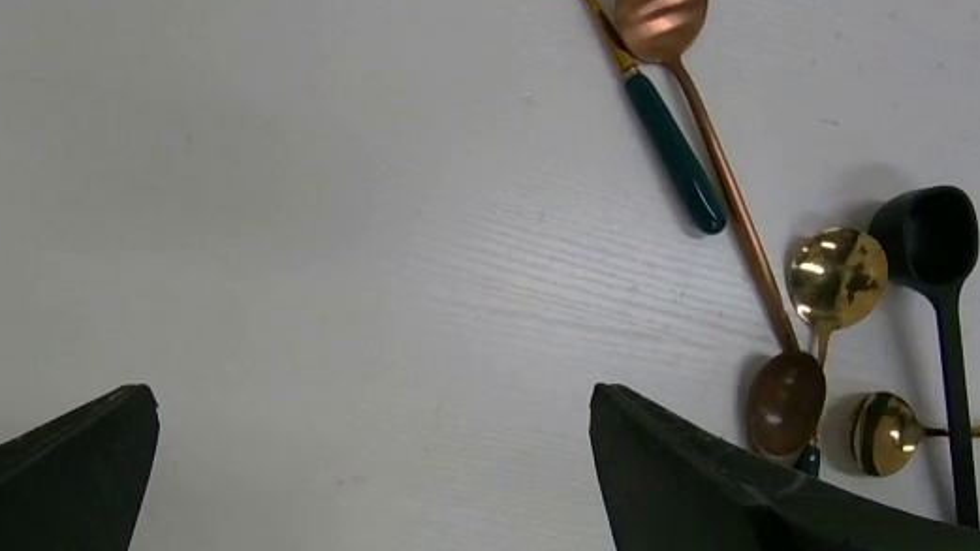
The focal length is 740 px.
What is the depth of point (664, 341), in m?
0.340
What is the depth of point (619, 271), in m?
0.340
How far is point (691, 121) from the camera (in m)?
0.347
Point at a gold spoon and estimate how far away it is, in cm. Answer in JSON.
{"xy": [886, 431], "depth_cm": 33.4}
